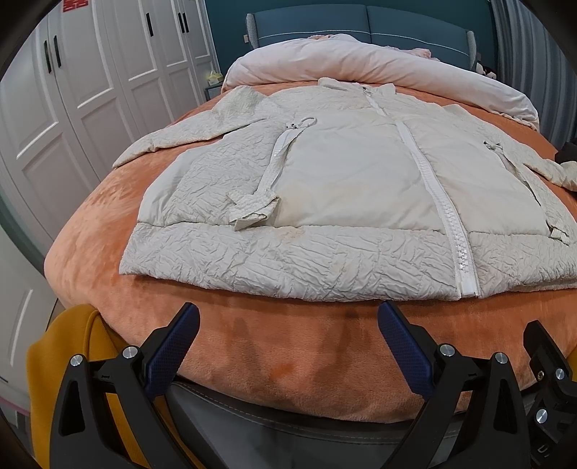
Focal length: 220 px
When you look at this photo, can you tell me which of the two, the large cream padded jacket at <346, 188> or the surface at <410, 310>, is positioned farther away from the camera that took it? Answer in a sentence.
The large cream padded jacket at <346, 188> is deeper.
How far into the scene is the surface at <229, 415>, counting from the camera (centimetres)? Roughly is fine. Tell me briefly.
Close to 10 centimeters.
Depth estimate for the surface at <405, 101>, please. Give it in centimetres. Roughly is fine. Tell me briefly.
Approximately 40 centimeters.
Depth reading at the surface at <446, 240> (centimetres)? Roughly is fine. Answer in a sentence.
Its depth is about 12 centimeters.
